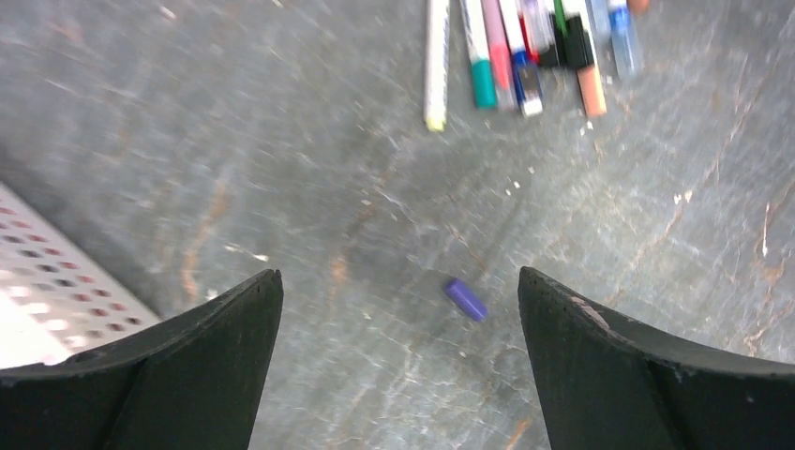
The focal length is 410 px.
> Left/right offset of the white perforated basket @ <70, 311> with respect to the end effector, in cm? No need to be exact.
I'd say 20 centimetres left.
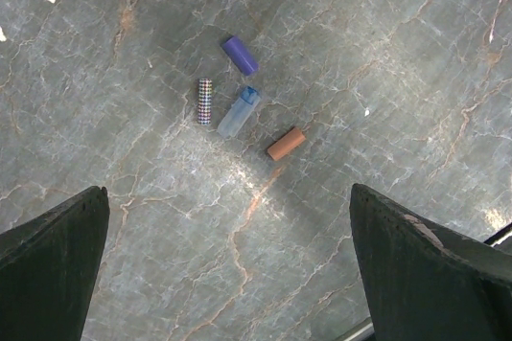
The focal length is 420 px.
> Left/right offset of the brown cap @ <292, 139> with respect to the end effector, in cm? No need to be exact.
I'd say 5 centimetres right.
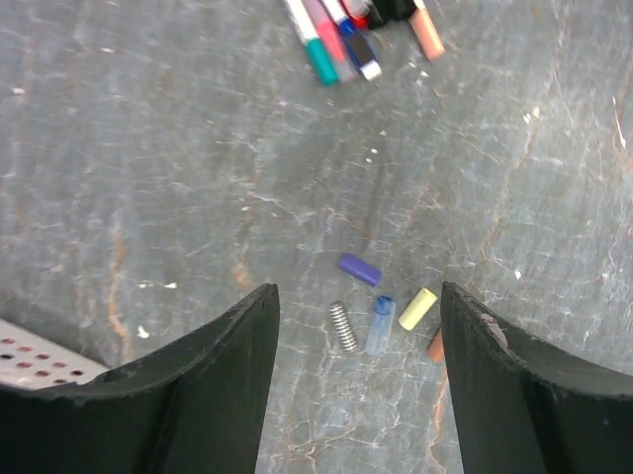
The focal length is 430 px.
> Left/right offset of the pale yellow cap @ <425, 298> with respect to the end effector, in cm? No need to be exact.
I'd say 5 centimetres right.
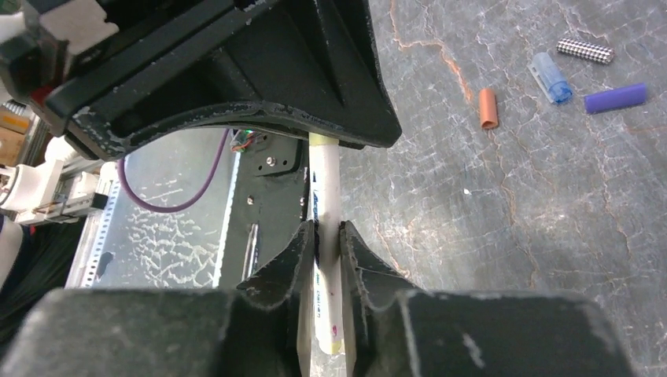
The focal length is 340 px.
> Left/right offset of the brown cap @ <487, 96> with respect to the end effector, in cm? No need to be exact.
I'd say 13 centimetres right.
